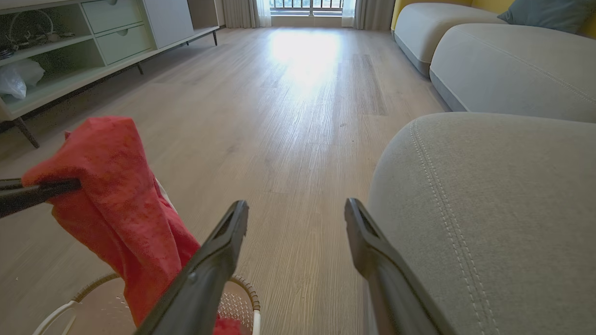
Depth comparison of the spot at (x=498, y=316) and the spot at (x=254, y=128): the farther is the spot at (x=254, y=128).
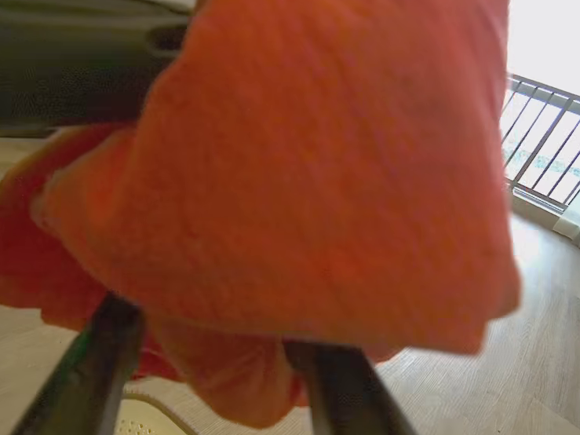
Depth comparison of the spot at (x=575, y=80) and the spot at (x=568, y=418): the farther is the spot at (x=575, y=80).
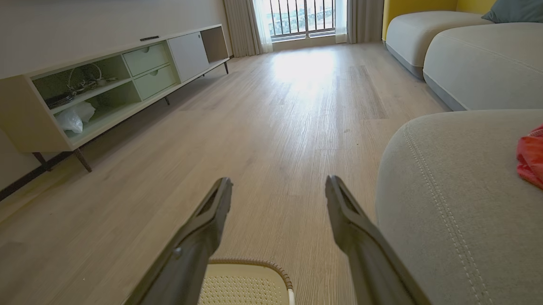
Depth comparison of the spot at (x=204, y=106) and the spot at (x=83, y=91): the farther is the spot at (x=204, y=106).
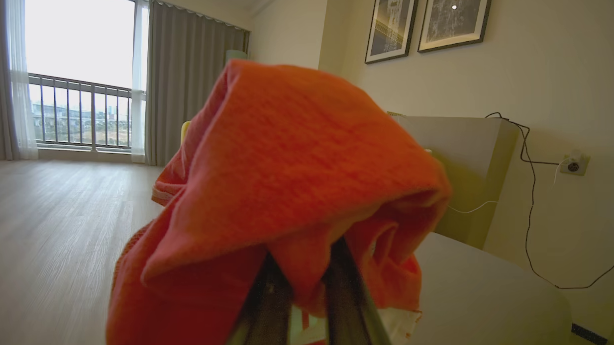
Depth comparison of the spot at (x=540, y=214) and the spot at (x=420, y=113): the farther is the spot at (x=420, y=113).
